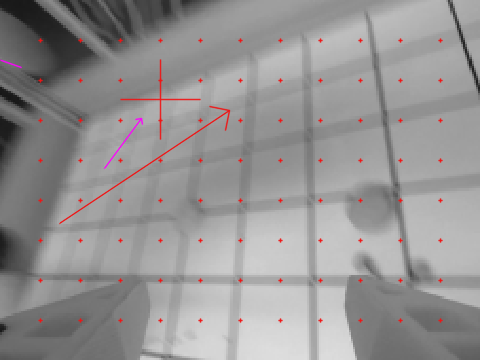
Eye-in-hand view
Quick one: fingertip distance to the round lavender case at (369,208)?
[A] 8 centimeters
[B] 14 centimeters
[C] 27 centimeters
[C]
